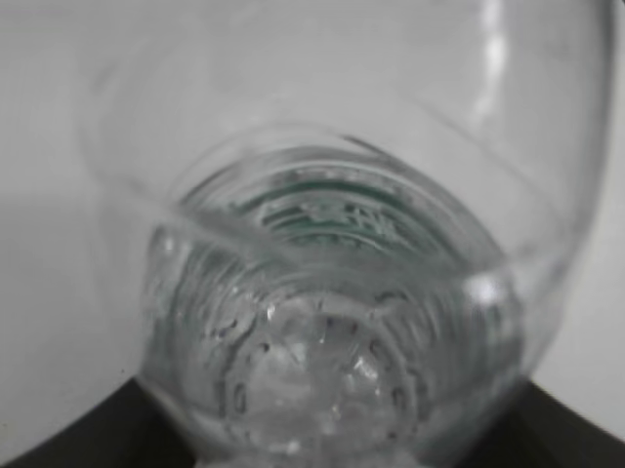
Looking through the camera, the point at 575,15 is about 11.3 inches away.
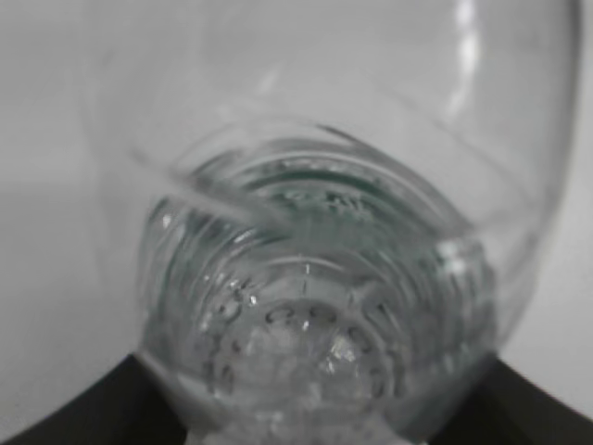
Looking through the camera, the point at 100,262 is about 7.2 inches away.
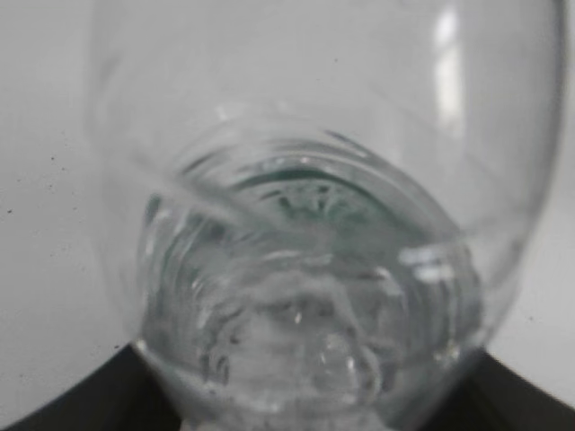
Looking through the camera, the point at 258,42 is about 11.7 inches away.
